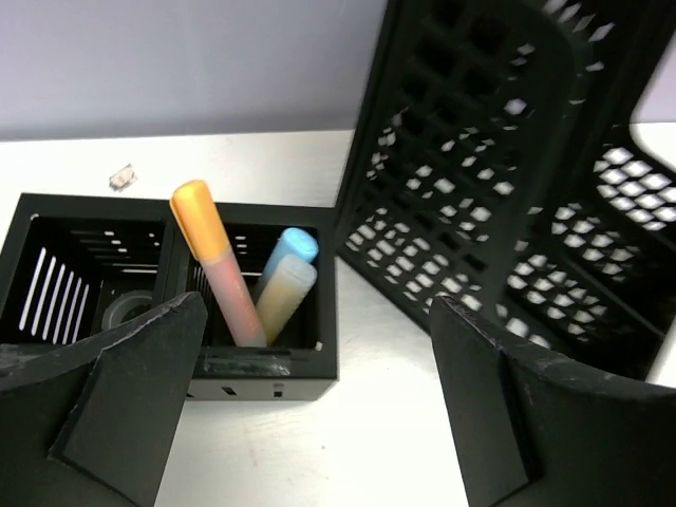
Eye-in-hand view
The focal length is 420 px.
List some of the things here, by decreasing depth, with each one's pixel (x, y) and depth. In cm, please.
- blue capped marker: [298, 242], 24.8 cm
- yellow marker: [293, 278], 24.4 cm
- yellow marker: [193, 208], 21.5 cm
- black plastic basket: [500, 170], 20.1 cm

